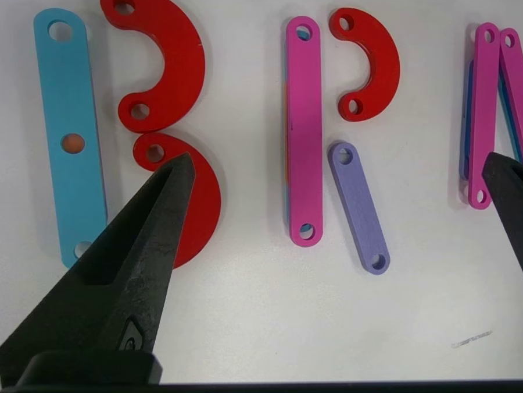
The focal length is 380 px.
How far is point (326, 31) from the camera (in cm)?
22.8
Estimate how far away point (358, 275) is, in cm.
24.3
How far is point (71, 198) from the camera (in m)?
0.17
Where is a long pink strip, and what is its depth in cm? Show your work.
Location: (485, 48)
Opposite edges: (477, 208), (488, 23)
Size in pixels = √((488 - 477)² + (208 - 23)²) = 185 px
True size ≈ 13.1 cm
Distance from the camera = focal length × true size / size in pixels = 380 × 13.1 / 185 = 26.9 cm
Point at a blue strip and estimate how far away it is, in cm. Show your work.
Location: (61, 54)
Opposite edges: (57, 8), (85, 241)
Size in pixels = √((85 - 57)² + (241 - 8)²) = 235 px
True size ≈ 10.6 cm
Distance from the camera = focal length × true size / size in pixels = 380 × 10.6 / 235 = 17.1 cm
